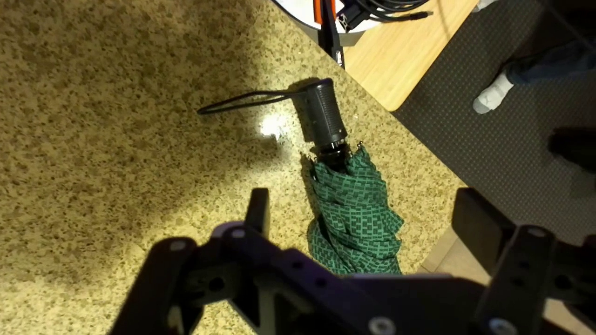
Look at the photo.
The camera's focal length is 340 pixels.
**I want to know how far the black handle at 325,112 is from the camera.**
311 millimeters

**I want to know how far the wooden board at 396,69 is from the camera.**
509 millimeters

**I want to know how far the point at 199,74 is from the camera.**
308 millimeters

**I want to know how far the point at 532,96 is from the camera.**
1498 millimeters

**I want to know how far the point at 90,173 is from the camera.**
295 millimeters

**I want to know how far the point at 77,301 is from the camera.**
308 millimeters

